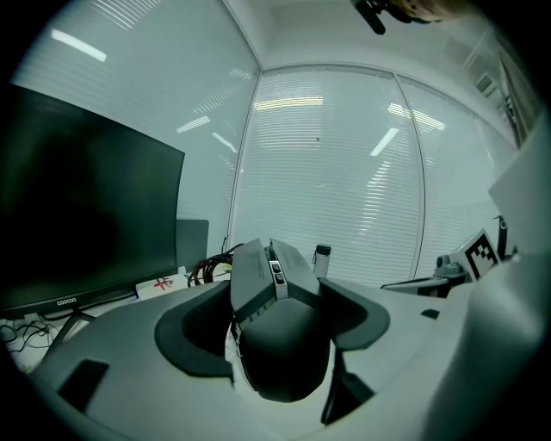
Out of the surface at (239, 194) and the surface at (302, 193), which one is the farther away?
That would be the surface at (239, 194).
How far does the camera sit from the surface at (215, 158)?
I'd estimate 61.8 cm.
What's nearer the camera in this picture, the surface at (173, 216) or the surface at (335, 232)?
Going with the surface at (173, 216).
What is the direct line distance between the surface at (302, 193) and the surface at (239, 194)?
They're about 40.2 cm apart.
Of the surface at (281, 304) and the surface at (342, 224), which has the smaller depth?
It looks like the surface at (281, 304) is nearer.
